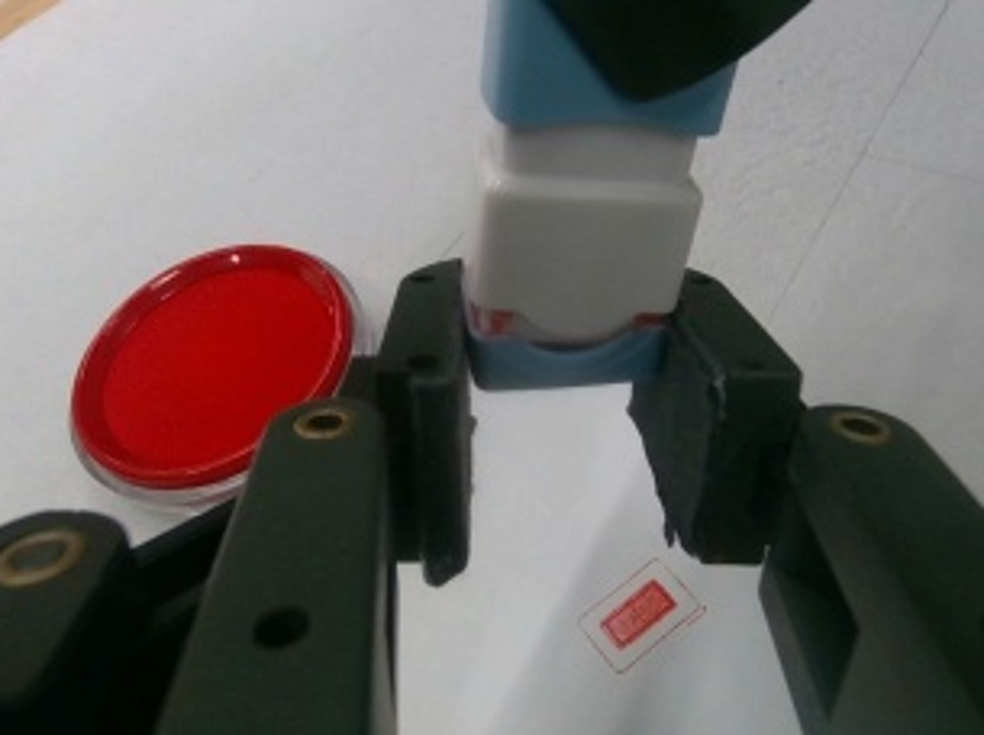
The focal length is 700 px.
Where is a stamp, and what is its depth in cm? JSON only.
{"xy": [627, 623], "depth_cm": 14.2}
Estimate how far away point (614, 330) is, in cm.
9.4
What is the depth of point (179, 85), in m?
0.290
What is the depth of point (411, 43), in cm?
27.8
